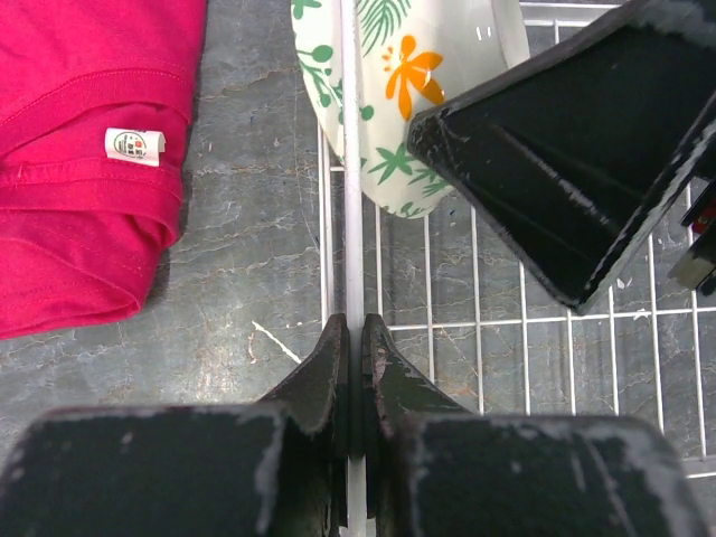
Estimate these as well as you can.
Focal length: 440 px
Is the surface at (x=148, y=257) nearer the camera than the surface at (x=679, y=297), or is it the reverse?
The surface at (x=148, y=257).

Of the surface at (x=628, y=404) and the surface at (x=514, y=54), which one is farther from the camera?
The surface at (x=628, y=404).

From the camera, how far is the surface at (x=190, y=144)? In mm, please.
Approximately 261 millimeters.

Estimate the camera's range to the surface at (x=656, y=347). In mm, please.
Approximately 292 millimeters.

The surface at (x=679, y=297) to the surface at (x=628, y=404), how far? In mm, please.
Approximately 82 millimeters.

